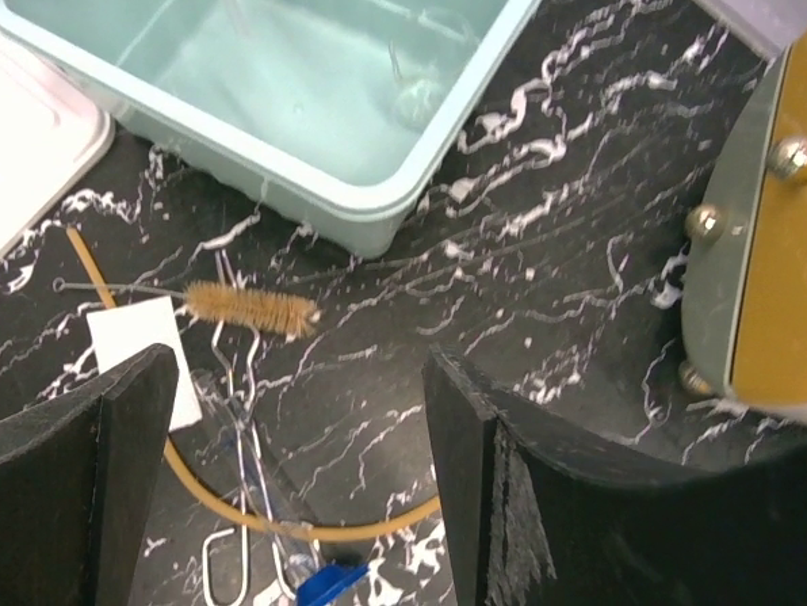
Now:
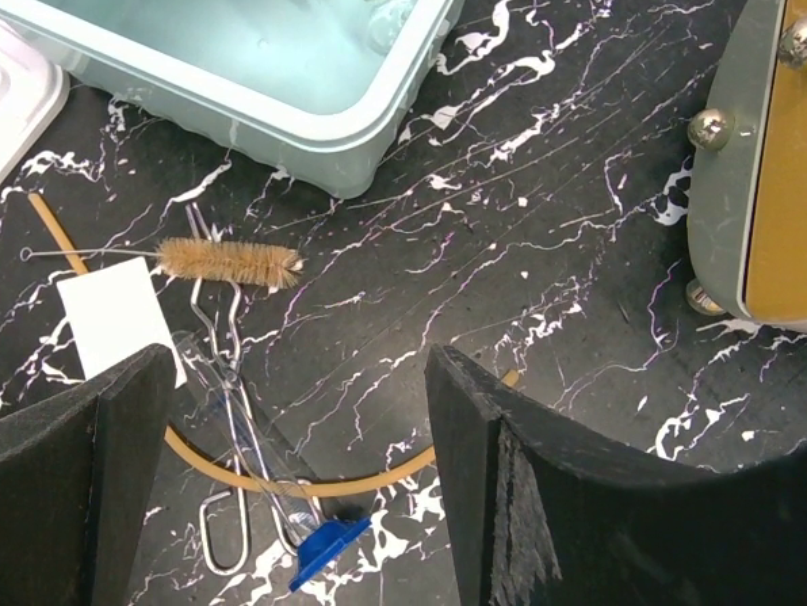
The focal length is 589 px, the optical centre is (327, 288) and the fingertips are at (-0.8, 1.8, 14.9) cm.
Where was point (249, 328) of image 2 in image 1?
[265, 372]
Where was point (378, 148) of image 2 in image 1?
[401, 215]
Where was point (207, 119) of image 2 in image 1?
[241, 175]
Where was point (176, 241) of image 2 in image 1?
[203, 284]
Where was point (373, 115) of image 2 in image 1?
[403, 190]
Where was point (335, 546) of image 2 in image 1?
[333, 590]
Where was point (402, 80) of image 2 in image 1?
[432, 160]
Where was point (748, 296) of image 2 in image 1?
[735, 379]
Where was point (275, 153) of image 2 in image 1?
[301, 210]
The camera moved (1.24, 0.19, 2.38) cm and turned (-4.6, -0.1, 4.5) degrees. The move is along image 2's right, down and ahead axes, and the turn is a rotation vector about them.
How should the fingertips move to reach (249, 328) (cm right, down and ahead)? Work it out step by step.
Same point in image 1: (265, 372)
Lens distortion: small
Without the rotation = (265, 372) rotated by (4.6, 0.1, -4.5) degrees = (271, 329)
Disparity in x = 271 - 249 = 22 px
Pixels from centre = 271 - 327 = -56 px
Depth = (focal length * move right - pixels from centre * move ahead) / disparity = (589 * 1.24 - (-56) * 2.38) / 22 = (730.36 - (-133.28)) / 22 = 863.64 / 22 = 39.3 cm
Right of the camera = (x - centre x) * depth / focal length = (249 - 327) * 39.3 / 589 = -5.2 cm
Down from the camera = (y - centre y) * depth / focal length = (328 - 288) * 39.3 / 589 = 2.7 cm
From the fingertips = (right, down, depth) - fingertips = (-5.2, 2.7, 39.3) - (-0.8, 1.8, 14.9) = (-4.4, 0.9, 24.4) cm
Is that point where the fingertips would close? no
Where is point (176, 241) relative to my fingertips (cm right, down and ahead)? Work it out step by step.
Same point in image 1: (203, 284)
Lens distortion: small
Without the rotation = (203, 284) rotated by (4.6, 0.1, -4.5) degrees = (202, 246)
Disparity in x = 202 - 176 = 26 px
Pixels from centre = 202 - 327 = -125 px
Depth = (focal length * move right - pixels from centre * move ahead) / disparity = (589 * 1.24 - (-125) * 2.38) / 26 = (730.36 - (-297.5)) / 26 = 1027.86 / 26 = 39.5 cm
Right of the camera = (x - centre x) * depth / focal length = (176 - 327) * 39.5 / 589 = -10.1 cm
Down from the camera = (y - centre y) * depth / focal length = (241 - 288) * 39.5 / 589 = -3.2 cm
From the fingertips = (right, down, depth) - fingertips = (-10.1, -3.2, 39.5) - (-0.8, 1.8, 14.9) = (-9.3, -5.0, 24.6) cm
Is that point where the fingertips would close? no
